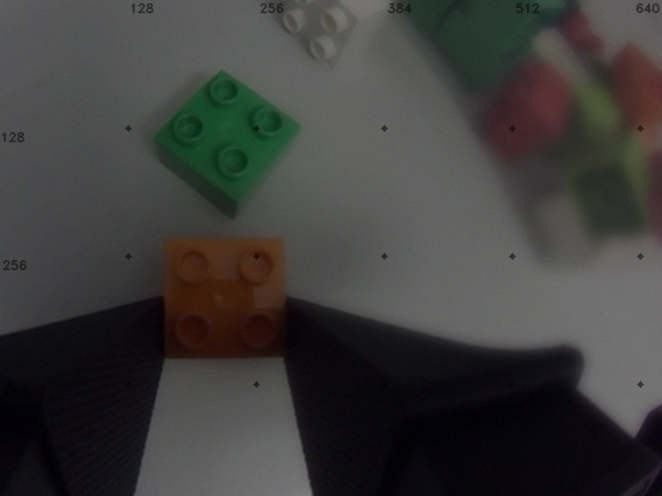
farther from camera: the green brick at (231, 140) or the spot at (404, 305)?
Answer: the spot at (404, 305)
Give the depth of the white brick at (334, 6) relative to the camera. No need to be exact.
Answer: 12 cm
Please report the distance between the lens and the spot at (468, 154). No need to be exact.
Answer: 16 cm
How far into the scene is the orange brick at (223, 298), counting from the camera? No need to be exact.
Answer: 9 cm
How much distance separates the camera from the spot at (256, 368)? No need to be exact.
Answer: 12 cm
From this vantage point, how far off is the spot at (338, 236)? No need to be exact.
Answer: 13 cm
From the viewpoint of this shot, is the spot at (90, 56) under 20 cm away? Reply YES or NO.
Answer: YES
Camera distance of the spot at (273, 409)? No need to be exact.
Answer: 12 cm
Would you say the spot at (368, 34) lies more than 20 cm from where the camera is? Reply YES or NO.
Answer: NO
